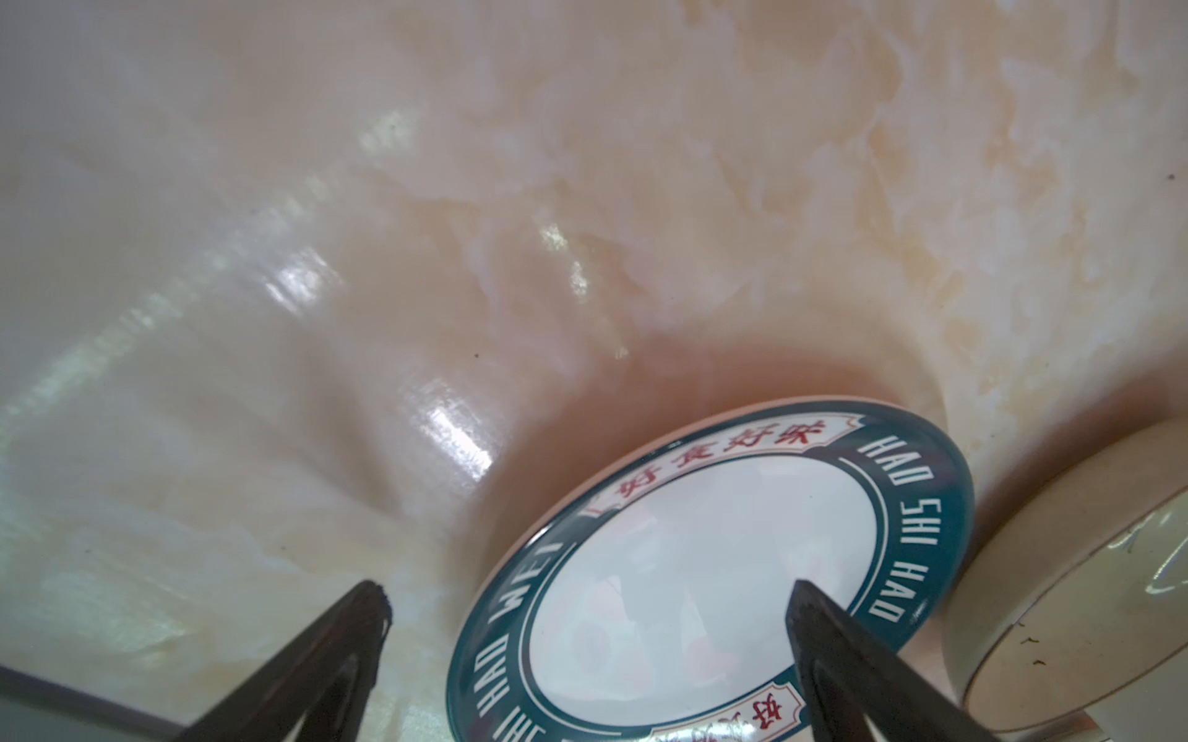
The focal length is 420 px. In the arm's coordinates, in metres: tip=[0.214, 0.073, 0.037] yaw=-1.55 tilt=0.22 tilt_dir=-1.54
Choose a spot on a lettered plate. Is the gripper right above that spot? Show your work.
Lettered plate: at (624, 637)
Spot straight below the gripper: (566, 539)
Offset right in the picture ≈ 0.021 m
Offset up in the picture ≈ -0.057 m
Picture right, in the arm's axes = (cos(yaw), sin(yaw)) = (cos(-1.55), sin(-1.55)) = (0.021, -1.000)
Picture up, in the arm's axes = (-sin(yaw), cos(yaw)) = (1.000, 0.021)
Move = offset right × picture right + offset up × picture up = 0.021 × (0.021, -1.000) + (-0.057) × (1.000, 0.021) = (-0.057, -0.022) m
Target = tip + move = (0.214, 0.073) + (-0.057, -0.022) = (0.157, 0.051) m
Length of the move = √((-0.057)² + (-0.022)²) = 0.061 m
Lined up (within 0.02 m)? 0.061 ≥ 0.02, so no
